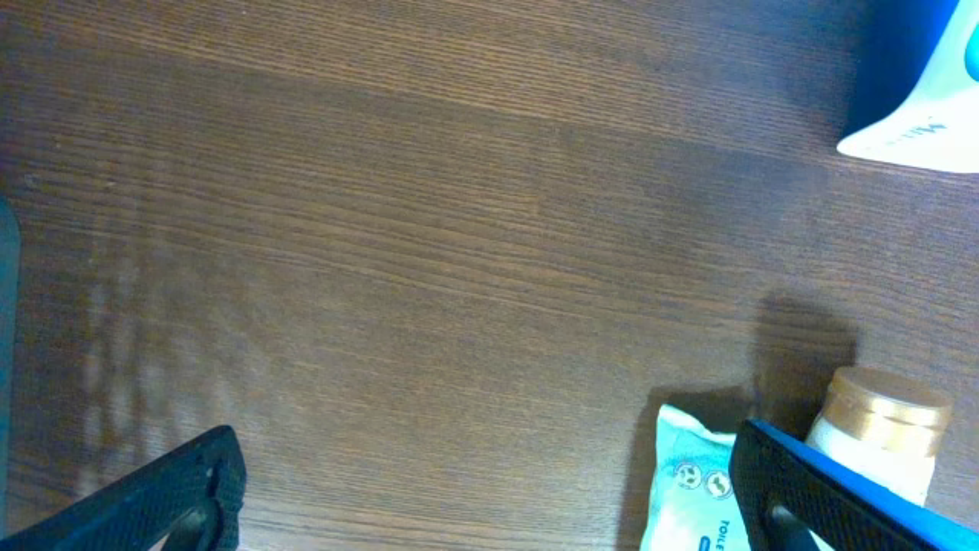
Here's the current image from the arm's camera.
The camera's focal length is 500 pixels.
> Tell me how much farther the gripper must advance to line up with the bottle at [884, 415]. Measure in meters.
Around 0.116 m.
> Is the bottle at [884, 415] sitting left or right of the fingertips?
Right.
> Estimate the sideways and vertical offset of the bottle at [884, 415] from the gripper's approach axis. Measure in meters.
0.194 m right; 0.095 m down.
